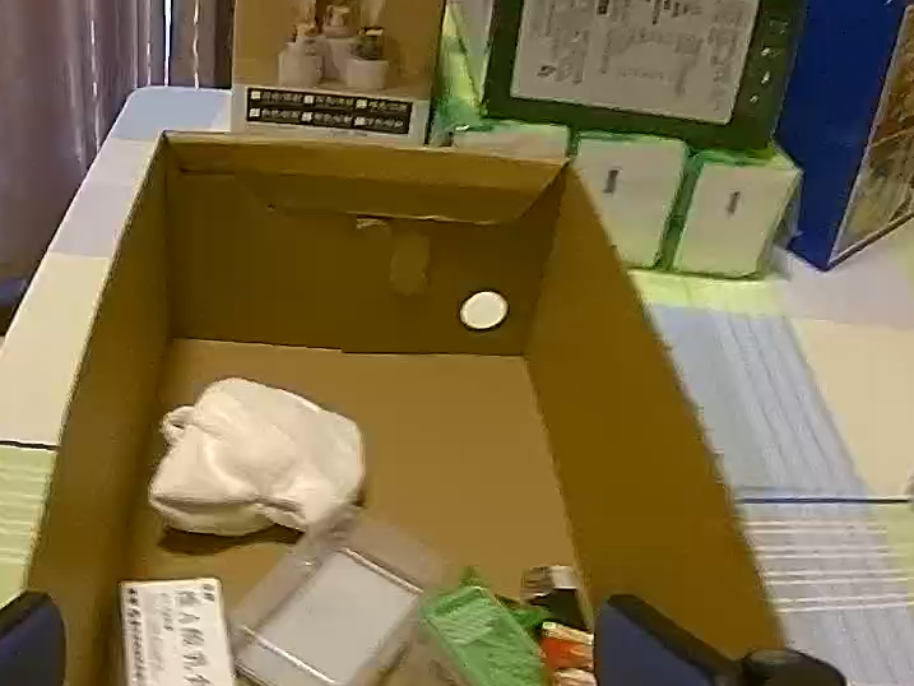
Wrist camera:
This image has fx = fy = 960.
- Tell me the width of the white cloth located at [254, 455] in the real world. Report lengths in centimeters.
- 9 cm
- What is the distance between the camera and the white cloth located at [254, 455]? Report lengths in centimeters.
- 41 cm
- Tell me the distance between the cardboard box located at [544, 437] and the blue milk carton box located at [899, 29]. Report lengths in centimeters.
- 39 cm
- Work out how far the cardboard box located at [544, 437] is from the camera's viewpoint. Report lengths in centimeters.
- 50 cm
